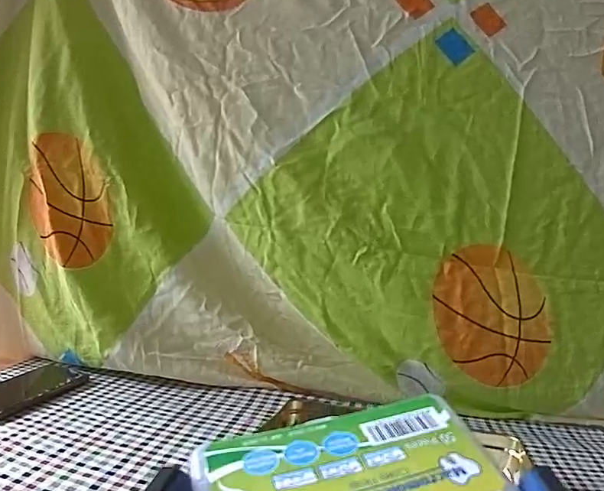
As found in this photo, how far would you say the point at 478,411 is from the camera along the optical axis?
507 millimetres

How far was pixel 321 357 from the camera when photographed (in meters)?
0.530

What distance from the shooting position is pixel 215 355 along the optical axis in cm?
53.3

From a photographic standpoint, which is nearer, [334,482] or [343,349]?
[334,482]

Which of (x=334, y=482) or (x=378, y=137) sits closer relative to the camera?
(x=334, y=482)

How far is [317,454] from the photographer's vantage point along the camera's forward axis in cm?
10.8

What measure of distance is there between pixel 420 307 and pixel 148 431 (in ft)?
1.016

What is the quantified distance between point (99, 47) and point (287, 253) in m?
0.368

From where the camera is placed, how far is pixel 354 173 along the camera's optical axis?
19.75 inches

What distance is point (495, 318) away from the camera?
489mm

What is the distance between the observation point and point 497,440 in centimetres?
32.5

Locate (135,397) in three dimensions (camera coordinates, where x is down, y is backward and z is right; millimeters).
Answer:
(157, -470, -186)

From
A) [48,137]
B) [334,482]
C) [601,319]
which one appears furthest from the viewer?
[48,137]

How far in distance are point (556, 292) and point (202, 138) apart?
440 millimetres

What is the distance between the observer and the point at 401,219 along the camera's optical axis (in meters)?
0.498

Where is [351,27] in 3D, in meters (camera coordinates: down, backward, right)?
(-0.258, -0.504, 0.050)

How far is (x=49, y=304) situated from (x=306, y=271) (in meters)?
0.323

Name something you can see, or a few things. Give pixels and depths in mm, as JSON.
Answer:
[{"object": "phone", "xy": [19, 389], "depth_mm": 418}]
